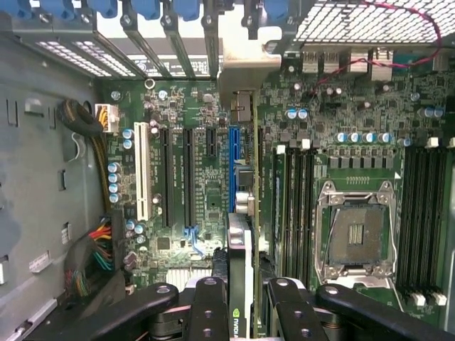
How wide do my fingers need to spread to hold the CPU socket at x=354, y=241? [cm] Digits only. Answer: 7.4
